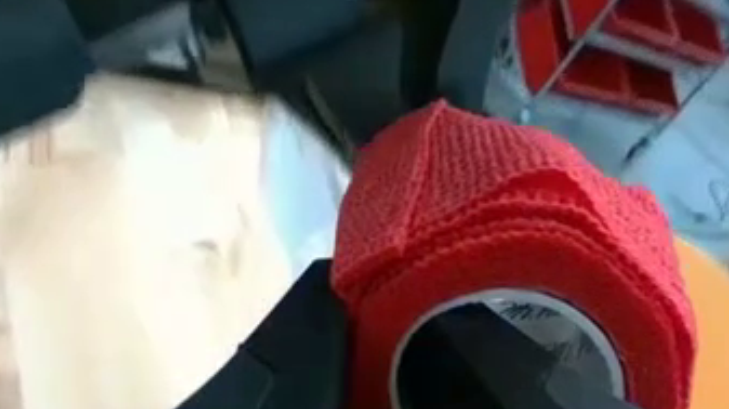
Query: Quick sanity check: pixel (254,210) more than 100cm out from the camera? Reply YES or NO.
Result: NO
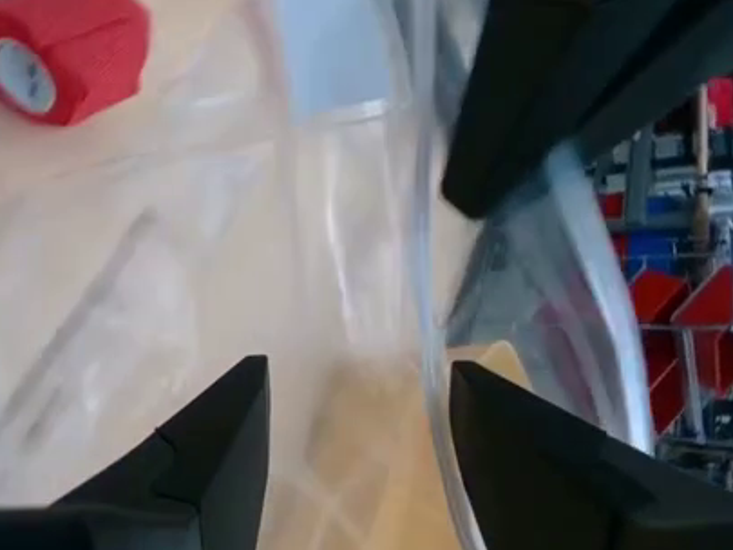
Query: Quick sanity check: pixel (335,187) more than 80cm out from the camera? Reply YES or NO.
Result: NO
